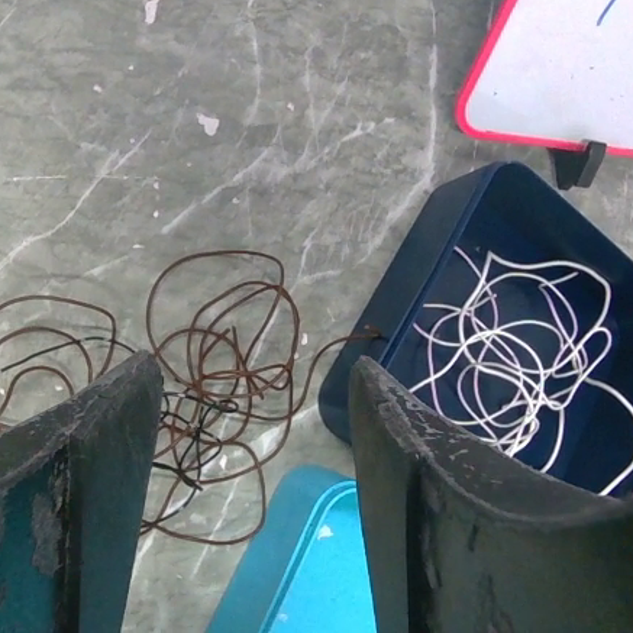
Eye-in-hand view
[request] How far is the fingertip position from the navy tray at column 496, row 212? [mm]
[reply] 316
